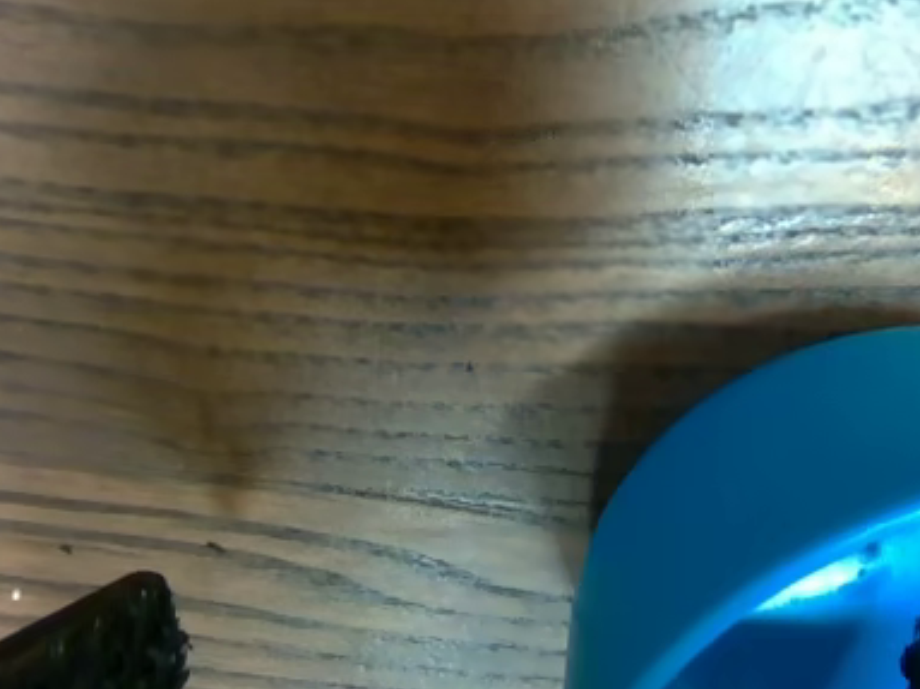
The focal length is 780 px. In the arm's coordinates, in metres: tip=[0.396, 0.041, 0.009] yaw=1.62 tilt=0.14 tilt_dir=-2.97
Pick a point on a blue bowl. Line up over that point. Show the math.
Blue bowl: at (913, 447)
Where the gripper would land: (558, 539)
Gap right in the image ≈ 0.031 m
Gap up in the image ≈ 0.033 m
Image right, in the arm's axes = (cos(yaw), sin(yaw)) = (cos(1.62), sin(1.62)) = (-0.049, 0.999)
Image up, in the arm's axes = (-sin(yaw), cos(yaw)) = (-0.999, -0.049)
Move = gap right · image right + gap up · image up = 0.031 · (-0.049, 0.999) + 0.033 · (-0.999, -0.049) = (-0.034, 0.029) m
New position = tip + move = (0.396, 0.041) + (-0.034, 0.029) = (0.362, 0.070) m
Distance to move = √((-0.034)² + 0.029²) = 0.045 m
Lined up to begin with (within 0.02 m)? 0.045 ≥ 0.02, so no
